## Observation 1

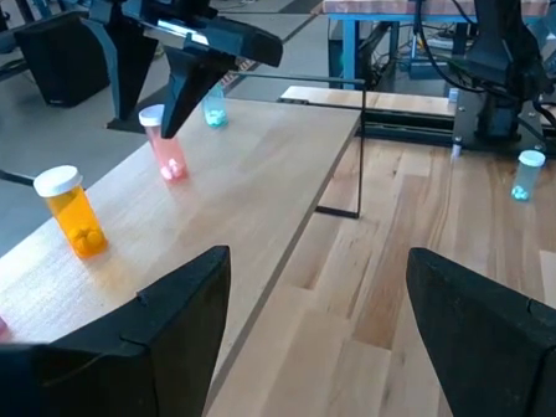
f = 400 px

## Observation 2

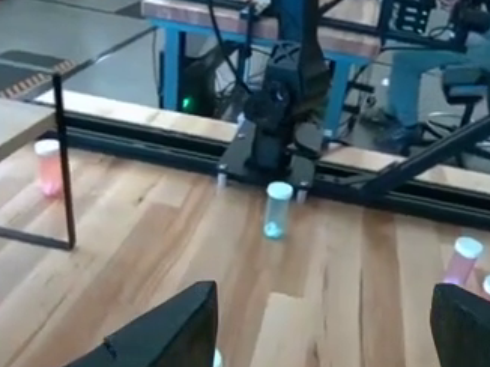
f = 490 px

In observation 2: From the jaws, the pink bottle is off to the right as seen in the photo.
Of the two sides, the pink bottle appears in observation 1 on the left.
